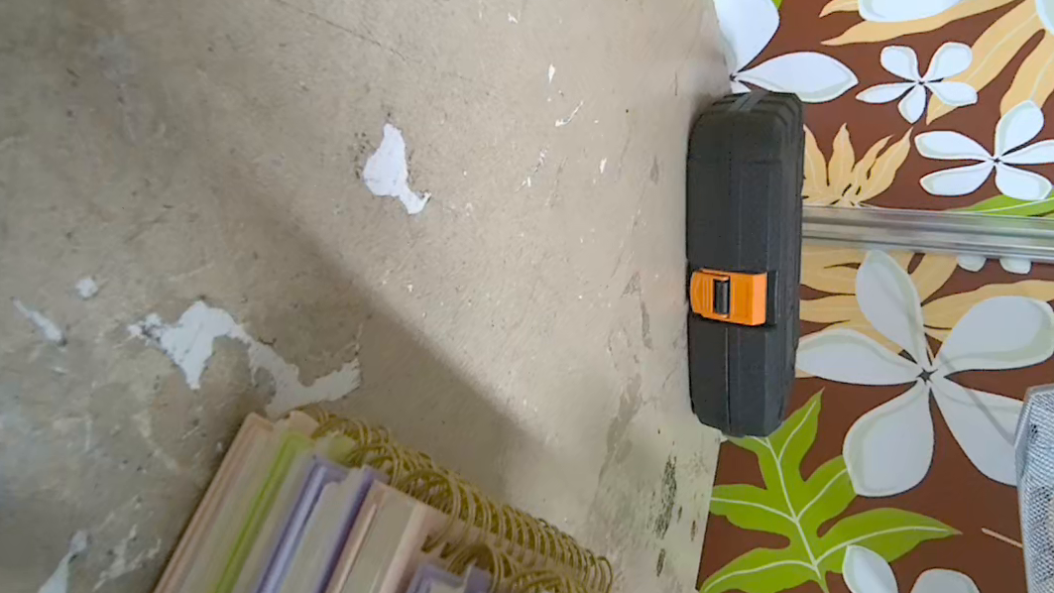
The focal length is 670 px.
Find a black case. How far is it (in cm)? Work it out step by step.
Pixel: (745, 135)
Edge pixels: (738, 434), (747, 93)
Span in pixels = √((747 − 738)² + (434 − 93)²) = 341 px
Physical span ≈ 24.5 cm
Depth = focal length × physical span ÷ span in pixels = 670 × 24.5 ÷ 341 = 48.1 cm
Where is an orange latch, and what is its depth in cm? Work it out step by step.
Pixel: (725, 296)
Edge pixels: (690, 294), (766, 300)
Span in pixels = √((766 − 690)² + (300 − 294)²) = 76 px
Physical span ≈ 5.5 cm
Depth = focal length × physical span ÷ span in pixels = 670 × 5.5 ÷ 76 = 48.5 cm
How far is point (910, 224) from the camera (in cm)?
74.7
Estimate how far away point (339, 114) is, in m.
0.183
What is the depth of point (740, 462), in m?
0.708
